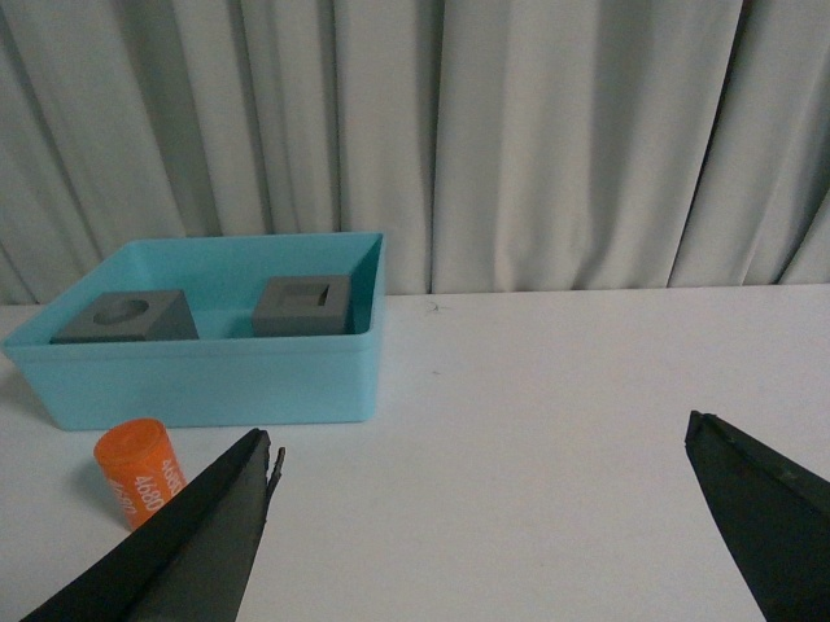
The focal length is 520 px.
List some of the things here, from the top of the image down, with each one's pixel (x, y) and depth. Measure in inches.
gray curtain: [503, 145], 22.6 in
gray block: [305, 305], 20.2 in
gray block: [151, 315], 19.7 in
orange cylinder: [136, 456], 13.6 in

